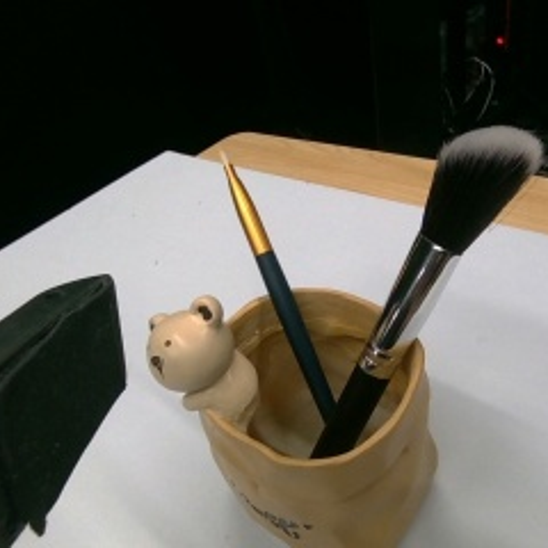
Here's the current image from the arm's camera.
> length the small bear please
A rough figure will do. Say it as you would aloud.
four centimetres
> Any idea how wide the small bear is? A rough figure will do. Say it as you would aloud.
two centimetres
